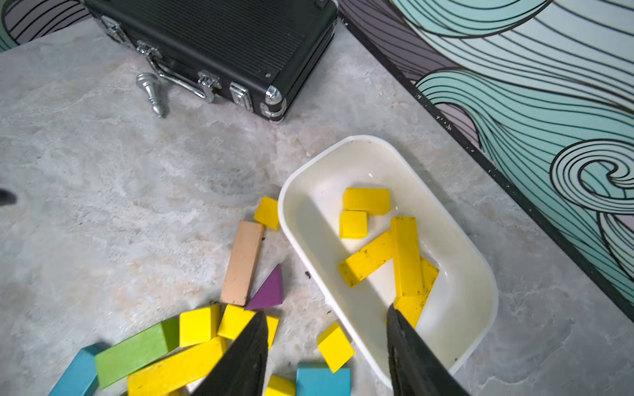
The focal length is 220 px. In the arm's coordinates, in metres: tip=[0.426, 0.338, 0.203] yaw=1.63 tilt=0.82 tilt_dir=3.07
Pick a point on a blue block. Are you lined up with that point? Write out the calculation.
Blue block: at (318, 382)
Where the gripper would land if lowered straight down: (301, 295)
Offset right in the image ≈ 0.020 m
Offset up in the image ≈ -0.081 m
Image right, in the arm's axes = (cos(yaw), sin(yaw)) = (cos(1.63), sin(1.63)) = (-0.059, 0.998)
Image up, in the arm's axes = (-sin(yaw), cos(yaw)) = (-0.998, -0.059)
Move = offset right × image right + offset up × image up = 0.020 × (-0.059, 0.998) + (-0.081) × (-0.998, -0.059) = (0.080, 0.025) m
New position = tip + move = (0.426, 0.338) + (0.080, 0.025) = (0.506, 0.363) m
Distance to move = √(0.080² + 0.025²) = 0.084 m
Lined up (within 0.02 m)? 0.084 ≥ 0.02, so no
